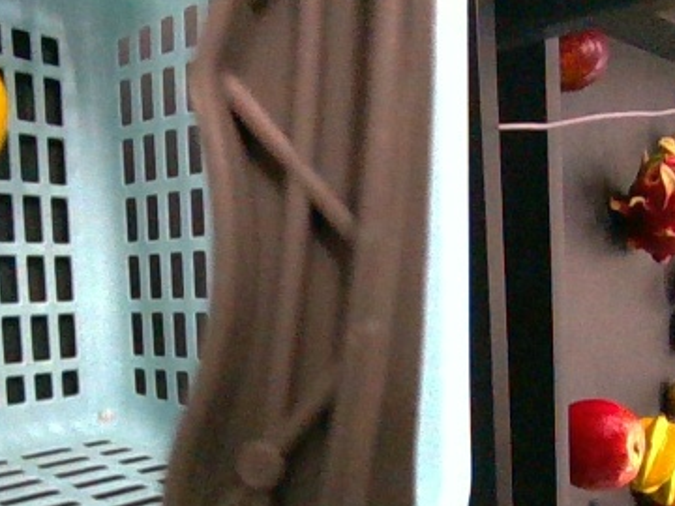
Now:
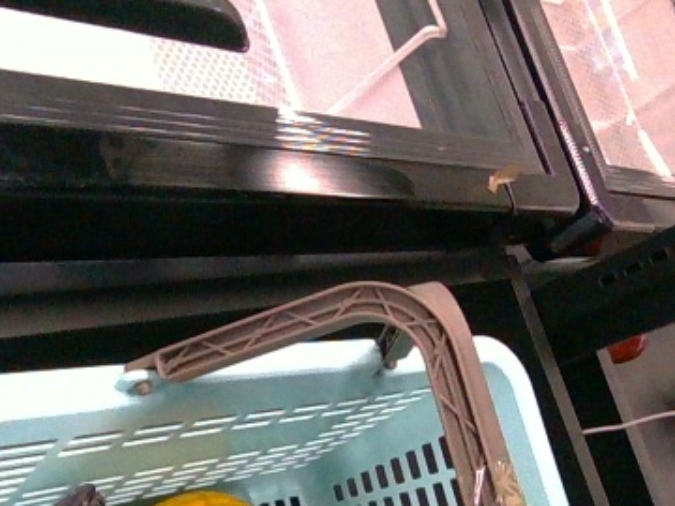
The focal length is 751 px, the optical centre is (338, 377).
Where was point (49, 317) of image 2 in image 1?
out of view
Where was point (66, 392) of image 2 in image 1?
out of view
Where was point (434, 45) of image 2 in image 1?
out of view
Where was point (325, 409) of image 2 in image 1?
out of view
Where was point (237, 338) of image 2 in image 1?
out of view
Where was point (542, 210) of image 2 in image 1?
out of view
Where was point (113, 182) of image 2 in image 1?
out of view
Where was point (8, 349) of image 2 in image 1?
out of view
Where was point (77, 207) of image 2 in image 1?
out of view
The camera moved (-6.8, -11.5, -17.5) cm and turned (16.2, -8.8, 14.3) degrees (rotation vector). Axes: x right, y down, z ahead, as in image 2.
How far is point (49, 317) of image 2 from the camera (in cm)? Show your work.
Match in image 1: out of view, so can't triangulate
Estimated depth: about 41.6 cm
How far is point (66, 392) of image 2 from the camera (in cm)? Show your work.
Match in image 1: out of view, so can't triangulate
Estimated depth: about 27.9 cm
